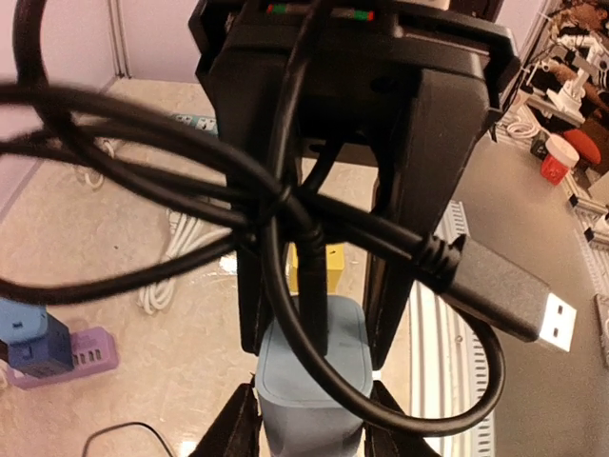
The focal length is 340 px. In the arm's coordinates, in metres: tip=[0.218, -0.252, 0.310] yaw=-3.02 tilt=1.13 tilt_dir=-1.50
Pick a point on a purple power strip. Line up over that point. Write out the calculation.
Purple power strip: at (93, 347)
Spot straight below the gripper: (309, 395)
Offset right in the image ~ -0.225 m
Offset up in the image ~ 0.077 m
Image right, in the arm's axes = (cos(yaw), sin(yaw)) = (cos(-3.02), sin(-3.02)) = (-0.993, -0.121)
Image up, in the arm's axes = (-sin(yaw), cos(yaw)) = (0.121, -0.993)
Move = offset right * image right + offset up * image up = -0.225 * (-0.993, -0.121) + 0.077 * (0.121, -0.993) = (0.233, -0.049) m
Goal = tip + move = (0.218, -0.252) + (0.233, -0.049) = (0.451, -0.301) m
Length of the move = sqrt(0.233**2 + (-0.049)**2) = 0.238 m
Lined up before moving (within 0.02 m)? 0.238 >= 0.02, so no
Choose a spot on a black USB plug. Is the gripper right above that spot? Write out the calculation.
Black USB plug: at (489, 288)
Spot straight below the gripper: (309, 395)
Offset right in the image ~ 0.038 m
Offset up in the image ~ 0.014 m
Image right, in the arm's axes = (cos(yaw), sin(yaw)) = (cos(-3.02), sin(-3.02)) = (-0.993, -0.121)
Image up, in the arm's axes = (-sin(yaw), cos(yaw)) = (0.121, -0.993)
Move = offset right * image right + offset up * image up = 0.038 * (-0.993, -0.121) + 0.014 * (0.121, -0.993) = (-0.036, -0.018) m
Goal = tip + move = (0.218, -0.252) + (-0.036, -0.018) = (0.182, -0.270) m
Length of the move = sqrt((-0.036)**2 + (-0.018)**2) = 0.040 m
Lined up (within 0.02 m)? 0.040 >= 0.02, so no
